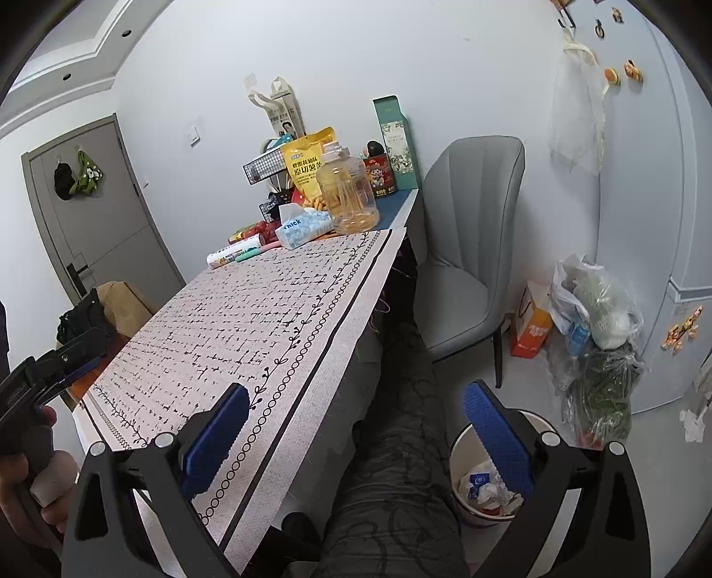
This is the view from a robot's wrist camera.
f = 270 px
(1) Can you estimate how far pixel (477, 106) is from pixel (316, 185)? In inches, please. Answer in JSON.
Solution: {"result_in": 25.0}
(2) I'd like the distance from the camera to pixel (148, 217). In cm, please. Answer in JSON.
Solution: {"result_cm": 156.7}
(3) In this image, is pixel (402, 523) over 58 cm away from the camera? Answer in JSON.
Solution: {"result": false}
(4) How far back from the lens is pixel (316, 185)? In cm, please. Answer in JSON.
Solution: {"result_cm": 77.4}
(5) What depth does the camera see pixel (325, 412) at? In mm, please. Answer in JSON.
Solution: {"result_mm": 267}
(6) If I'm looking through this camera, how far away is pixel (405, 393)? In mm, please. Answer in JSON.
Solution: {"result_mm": 460}
